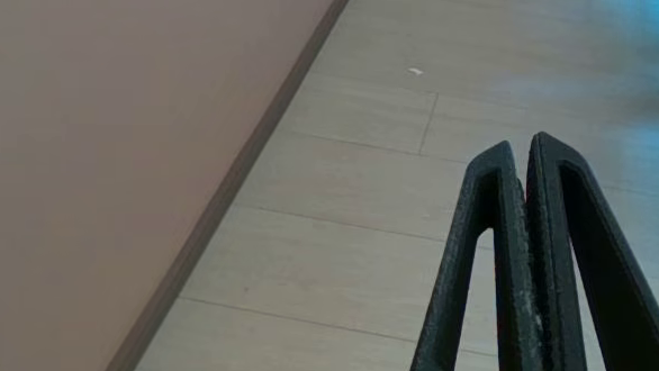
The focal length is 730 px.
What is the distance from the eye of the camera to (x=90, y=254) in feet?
2.805

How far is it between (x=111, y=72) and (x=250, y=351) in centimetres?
39.5

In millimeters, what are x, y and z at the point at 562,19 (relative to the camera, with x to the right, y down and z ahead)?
(541, -389, 1649)

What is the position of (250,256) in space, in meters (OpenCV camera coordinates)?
(-0.113, 0.105, 1.118)

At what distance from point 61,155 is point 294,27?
0.689 meters

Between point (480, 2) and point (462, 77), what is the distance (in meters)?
0.324

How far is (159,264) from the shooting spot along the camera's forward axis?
3.337ft

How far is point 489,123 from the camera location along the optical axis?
4.434 feet

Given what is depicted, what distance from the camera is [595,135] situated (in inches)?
51.87

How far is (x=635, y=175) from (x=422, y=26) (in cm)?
60.9

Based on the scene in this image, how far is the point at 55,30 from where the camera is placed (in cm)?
72.7

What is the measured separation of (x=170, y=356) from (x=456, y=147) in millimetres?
602

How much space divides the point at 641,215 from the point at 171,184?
0.737m

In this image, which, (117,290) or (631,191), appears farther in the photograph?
(631,191)

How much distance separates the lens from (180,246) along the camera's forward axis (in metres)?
1.069

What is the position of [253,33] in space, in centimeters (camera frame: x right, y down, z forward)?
(-11.6, -24.1, 120.0)

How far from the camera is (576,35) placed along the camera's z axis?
1.596 metres

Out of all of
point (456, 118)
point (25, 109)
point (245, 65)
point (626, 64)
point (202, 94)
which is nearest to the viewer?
point (25, 109)

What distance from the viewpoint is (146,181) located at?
0.944 m

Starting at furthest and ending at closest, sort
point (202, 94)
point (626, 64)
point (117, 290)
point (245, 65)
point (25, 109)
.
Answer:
point (626, 64), point (245, 65), point (202, 94), point (117, 290), point (25, 109)

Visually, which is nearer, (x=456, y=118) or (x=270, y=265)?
(x=270, y=265)

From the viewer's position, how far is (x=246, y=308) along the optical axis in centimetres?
104.6

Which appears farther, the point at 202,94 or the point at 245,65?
the point at 245,65
